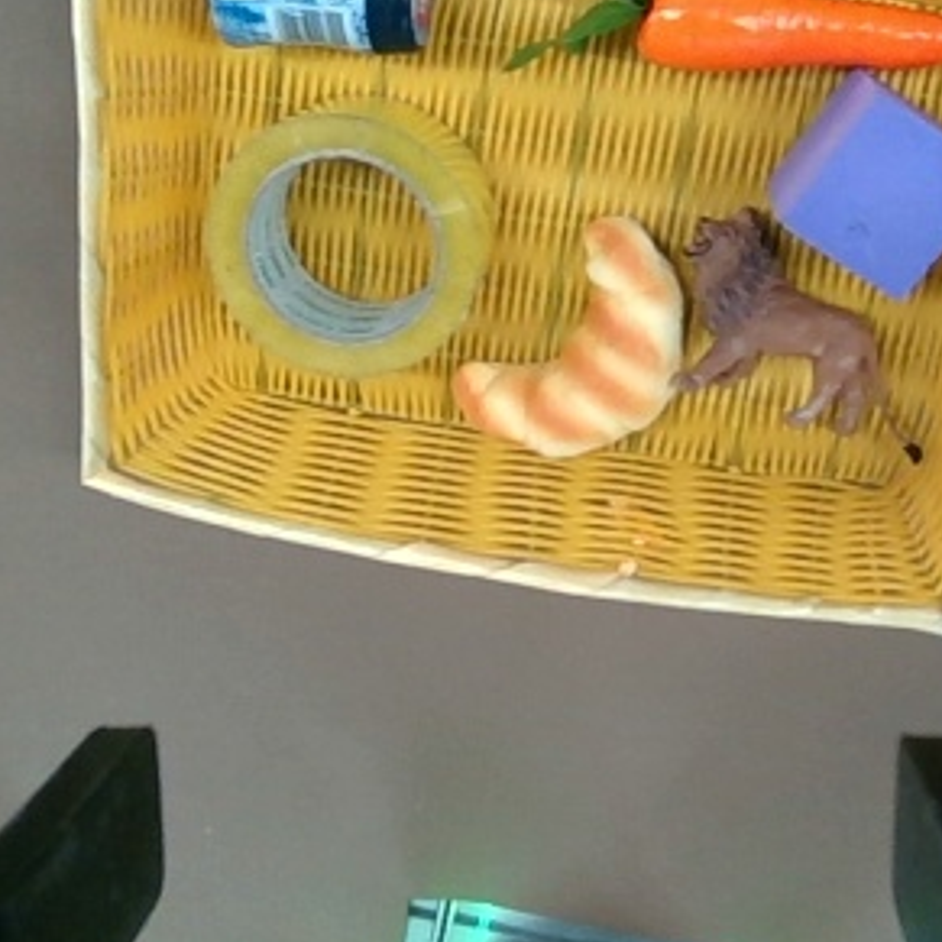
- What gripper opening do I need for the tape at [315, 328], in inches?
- 4.6 inches
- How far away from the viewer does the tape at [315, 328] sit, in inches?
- 20.6 inches
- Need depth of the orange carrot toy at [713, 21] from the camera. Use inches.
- 19.0 inches
